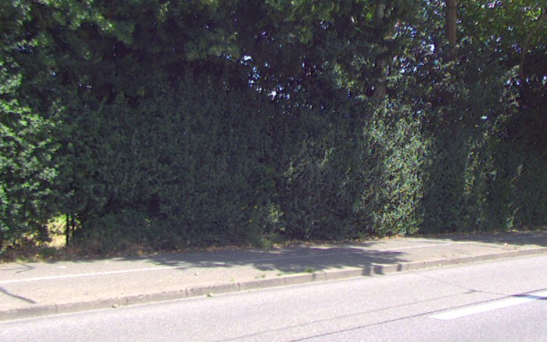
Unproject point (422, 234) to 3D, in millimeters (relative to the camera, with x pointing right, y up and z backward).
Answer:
(4442, -1826, -18541)

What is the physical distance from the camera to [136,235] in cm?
1282

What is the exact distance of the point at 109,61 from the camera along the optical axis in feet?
40.3

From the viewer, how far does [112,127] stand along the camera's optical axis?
40.7 ft

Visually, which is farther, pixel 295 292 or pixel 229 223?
pixel 229 223

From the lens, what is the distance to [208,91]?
14.2 meters

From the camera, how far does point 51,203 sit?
11.4 m

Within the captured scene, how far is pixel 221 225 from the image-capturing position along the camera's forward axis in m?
14.2

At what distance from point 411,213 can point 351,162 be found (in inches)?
119

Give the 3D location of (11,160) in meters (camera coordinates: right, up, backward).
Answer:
(-4.64, 0.17, -10.90)

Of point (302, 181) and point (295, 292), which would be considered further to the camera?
point (302, 181)

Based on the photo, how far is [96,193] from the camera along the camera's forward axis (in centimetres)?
1217

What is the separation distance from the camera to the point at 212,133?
13.9 meters

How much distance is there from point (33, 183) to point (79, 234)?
1825mm

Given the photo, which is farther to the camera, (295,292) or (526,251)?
(526,251)

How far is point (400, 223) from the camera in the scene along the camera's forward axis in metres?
18.1

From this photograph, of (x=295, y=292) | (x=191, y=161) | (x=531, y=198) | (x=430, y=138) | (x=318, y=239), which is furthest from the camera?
(x=531, y=198)

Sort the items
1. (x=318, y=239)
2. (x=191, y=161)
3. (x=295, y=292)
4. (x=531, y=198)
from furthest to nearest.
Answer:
(x=531, y=198), (x=318, y=239), (x=191, y=161), (x=295, y=292)

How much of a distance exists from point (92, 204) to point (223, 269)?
314cm

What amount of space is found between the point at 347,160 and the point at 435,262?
403cm

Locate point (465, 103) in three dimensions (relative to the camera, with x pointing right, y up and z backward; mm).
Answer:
(6069, 2053, -19775)

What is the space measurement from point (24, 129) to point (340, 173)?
827 centimetres

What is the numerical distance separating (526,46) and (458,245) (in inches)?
411
